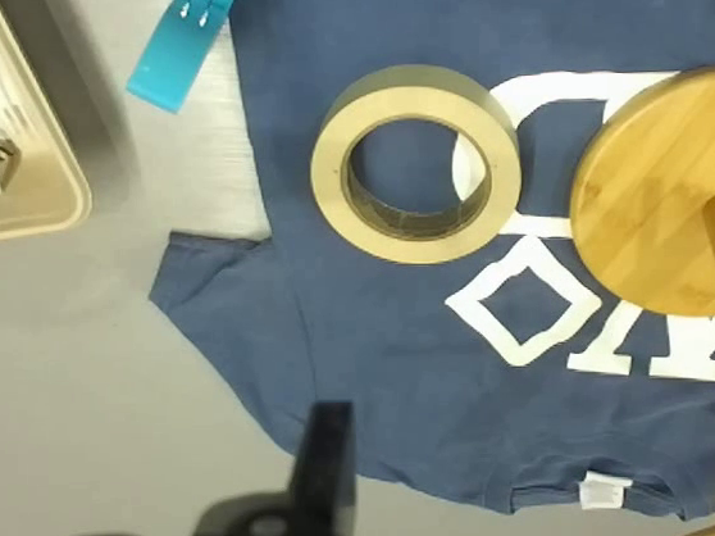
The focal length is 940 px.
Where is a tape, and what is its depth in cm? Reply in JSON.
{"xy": [426, 94], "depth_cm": 47.3}
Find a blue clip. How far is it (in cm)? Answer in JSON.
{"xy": [192, 19], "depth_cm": 39.5}
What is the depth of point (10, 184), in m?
0.538
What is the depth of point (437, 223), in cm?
54.4
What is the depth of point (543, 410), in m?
0.658
